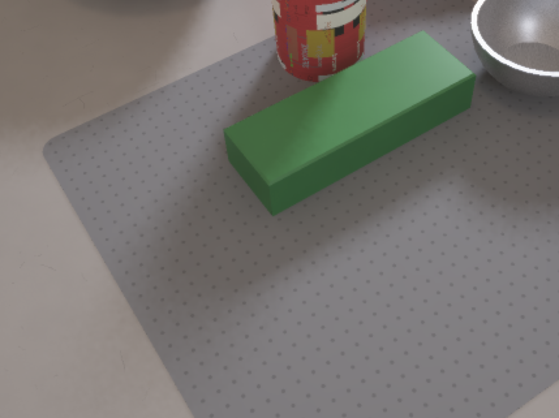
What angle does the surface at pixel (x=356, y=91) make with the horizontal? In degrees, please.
0

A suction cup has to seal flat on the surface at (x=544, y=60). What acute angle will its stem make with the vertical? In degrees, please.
0

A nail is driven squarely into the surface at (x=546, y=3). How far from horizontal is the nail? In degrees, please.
20

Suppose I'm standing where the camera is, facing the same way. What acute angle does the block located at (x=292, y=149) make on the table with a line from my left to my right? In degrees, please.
32

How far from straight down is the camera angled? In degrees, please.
36

